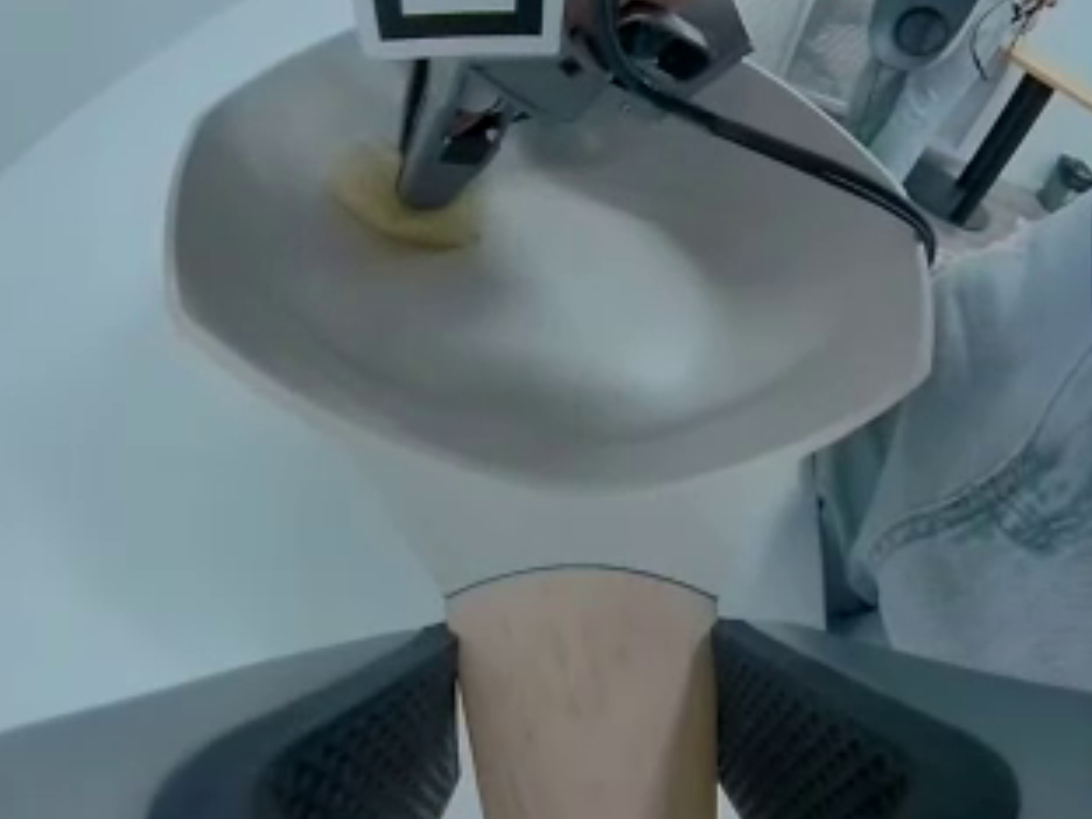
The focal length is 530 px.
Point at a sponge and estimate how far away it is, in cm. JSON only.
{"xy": [369, 173], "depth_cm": 26.0}
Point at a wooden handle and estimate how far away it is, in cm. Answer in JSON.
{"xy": [586, 670], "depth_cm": 8.6}
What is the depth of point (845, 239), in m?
0.238
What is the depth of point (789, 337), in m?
0.246
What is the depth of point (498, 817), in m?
0.079
